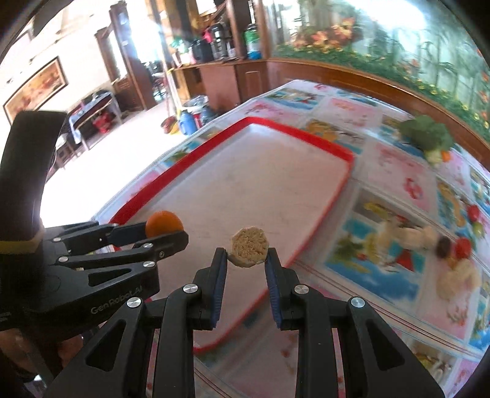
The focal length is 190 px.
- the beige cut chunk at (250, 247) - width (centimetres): 2.4
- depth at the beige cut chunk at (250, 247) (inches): 4.5
